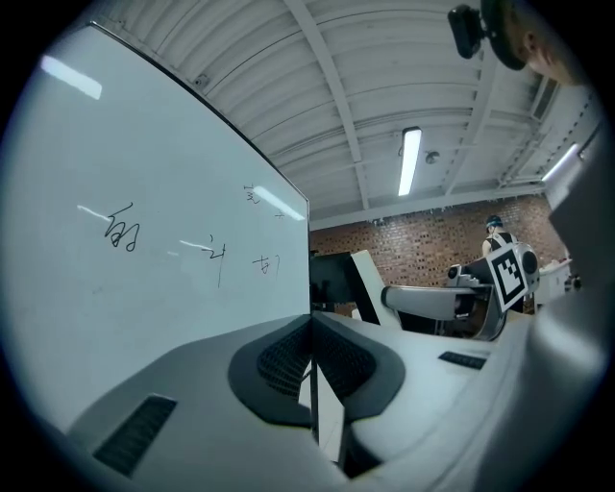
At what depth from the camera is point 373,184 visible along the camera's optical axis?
6.974ft

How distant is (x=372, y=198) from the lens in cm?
252.6

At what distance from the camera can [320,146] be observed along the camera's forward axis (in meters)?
1.509

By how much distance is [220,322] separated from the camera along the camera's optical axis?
0.262m

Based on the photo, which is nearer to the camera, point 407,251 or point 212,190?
point 212,190

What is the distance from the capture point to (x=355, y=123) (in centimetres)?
122.2

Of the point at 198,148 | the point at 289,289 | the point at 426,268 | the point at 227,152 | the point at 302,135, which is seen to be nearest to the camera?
the point at 198,148

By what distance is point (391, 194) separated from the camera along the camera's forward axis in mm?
2375

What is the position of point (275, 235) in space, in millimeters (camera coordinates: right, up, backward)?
(-114, 32, -493)

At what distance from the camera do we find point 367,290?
146 mm

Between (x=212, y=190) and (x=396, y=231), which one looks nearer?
(x=212, y=190)

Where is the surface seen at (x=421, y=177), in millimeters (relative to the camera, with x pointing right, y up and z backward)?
(1846, 1113, -1890)

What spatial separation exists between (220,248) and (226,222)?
6.7 cm

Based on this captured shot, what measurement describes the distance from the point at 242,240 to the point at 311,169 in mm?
1817

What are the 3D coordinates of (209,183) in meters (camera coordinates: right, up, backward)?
(-0.233, 0.146, -0.287)

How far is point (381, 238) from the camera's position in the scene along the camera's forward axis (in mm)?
2450

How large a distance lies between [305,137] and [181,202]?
1.623 meters

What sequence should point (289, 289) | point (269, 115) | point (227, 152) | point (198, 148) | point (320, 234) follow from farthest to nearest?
point (320, 234) → point (269, 115) → point (289, 289) → point (227, 152) → point (198, 148)

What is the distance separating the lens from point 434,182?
77.21 inches

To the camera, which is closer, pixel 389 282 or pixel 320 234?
pixel 389 282

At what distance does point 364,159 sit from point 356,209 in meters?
1.183

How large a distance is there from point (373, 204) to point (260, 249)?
2.651 metres

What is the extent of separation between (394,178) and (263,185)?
7.564 ft
